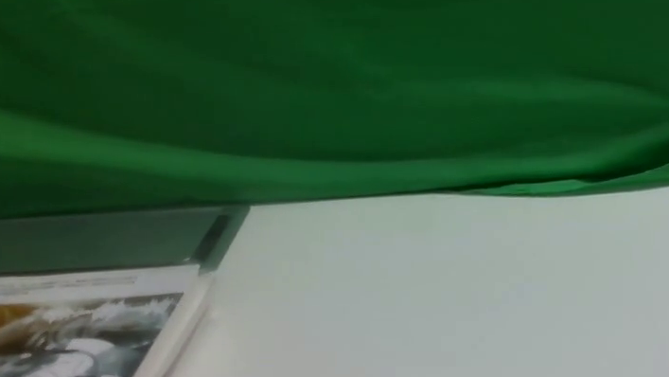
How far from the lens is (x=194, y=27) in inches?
22.74

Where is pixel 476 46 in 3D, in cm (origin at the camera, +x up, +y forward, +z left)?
(9.3, 55.5, -9.2)

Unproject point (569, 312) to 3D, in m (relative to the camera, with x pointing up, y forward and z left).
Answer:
(-0.065, 0.437, -0.122)

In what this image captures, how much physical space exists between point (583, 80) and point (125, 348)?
326mm

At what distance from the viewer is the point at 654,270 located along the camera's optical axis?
0.459 meters

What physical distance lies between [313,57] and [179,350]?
0.706ft

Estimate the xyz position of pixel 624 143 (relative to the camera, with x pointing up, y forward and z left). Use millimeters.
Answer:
(31, 570, -198)

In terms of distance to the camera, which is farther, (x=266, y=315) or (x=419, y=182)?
(x=419, y=182)

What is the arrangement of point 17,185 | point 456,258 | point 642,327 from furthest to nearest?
1. point 17,185
2. point 456,258
3. point 642,327

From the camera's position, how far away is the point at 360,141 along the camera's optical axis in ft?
1.977

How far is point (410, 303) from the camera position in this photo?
47.1 cm

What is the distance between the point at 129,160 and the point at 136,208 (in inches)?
1.70

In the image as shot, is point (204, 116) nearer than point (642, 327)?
No

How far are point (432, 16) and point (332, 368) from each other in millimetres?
242

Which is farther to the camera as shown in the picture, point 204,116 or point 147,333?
point 204,116

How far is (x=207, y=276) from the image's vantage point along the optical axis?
515 millimetres

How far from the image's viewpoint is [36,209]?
0.673m

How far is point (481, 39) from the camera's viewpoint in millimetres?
552

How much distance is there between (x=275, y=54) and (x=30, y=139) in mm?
192

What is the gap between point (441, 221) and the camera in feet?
1.846

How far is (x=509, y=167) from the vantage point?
588 mm

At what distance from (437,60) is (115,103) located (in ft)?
0.730

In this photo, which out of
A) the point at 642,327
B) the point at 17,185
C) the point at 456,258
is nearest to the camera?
the point at 642,327
